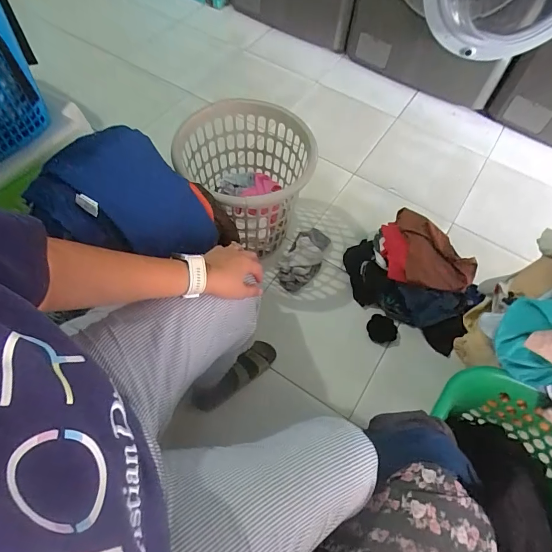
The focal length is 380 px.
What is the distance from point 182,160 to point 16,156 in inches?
14.88

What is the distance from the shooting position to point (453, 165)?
1445 millimetres

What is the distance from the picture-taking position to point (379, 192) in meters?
1.399

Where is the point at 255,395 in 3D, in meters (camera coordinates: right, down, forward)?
(-0.056, 0.323, 1.041)

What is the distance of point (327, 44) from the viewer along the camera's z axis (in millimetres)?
1684

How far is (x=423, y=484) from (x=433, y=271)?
65.5cm

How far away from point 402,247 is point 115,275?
81.3 cm

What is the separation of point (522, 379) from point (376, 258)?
558 mm

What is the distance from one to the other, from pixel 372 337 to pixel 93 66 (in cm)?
147.9

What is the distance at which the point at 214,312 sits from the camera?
621 mm

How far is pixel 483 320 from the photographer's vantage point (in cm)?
70.7

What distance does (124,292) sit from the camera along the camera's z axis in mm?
510

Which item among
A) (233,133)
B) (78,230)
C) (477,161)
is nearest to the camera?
(78,230)

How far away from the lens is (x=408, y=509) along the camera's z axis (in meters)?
0.515

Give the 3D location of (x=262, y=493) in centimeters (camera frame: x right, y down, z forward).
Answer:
(-1.6, 26.8, 47.2)

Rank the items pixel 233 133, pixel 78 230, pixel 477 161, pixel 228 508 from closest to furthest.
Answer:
pixel 228 508
pixel 78 230
pixel 233 133
pixel 477 161

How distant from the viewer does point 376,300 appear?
3.786 feet

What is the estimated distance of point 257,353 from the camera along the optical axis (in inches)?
41.89

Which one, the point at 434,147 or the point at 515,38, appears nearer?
the point at 515,38

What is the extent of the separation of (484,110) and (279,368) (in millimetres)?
1423

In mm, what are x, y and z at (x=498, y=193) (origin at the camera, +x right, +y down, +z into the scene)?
(832, -309, 1432)

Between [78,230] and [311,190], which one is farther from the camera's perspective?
[311,190]

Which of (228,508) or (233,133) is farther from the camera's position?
(233,133)
